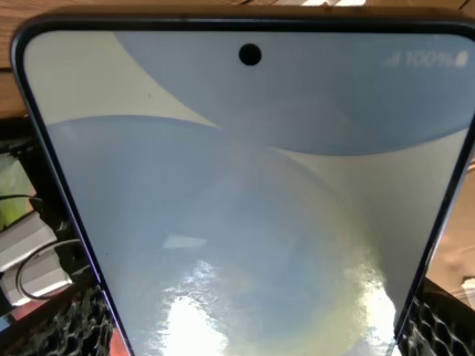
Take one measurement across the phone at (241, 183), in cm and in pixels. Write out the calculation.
Actual span: about 7.4 cm
Edges: (59, 183), (460, 183)
Span in the image = 460 - 59 = 401 px
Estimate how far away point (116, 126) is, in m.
0.060
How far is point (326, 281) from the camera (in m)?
0.081
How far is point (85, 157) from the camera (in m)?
0.064
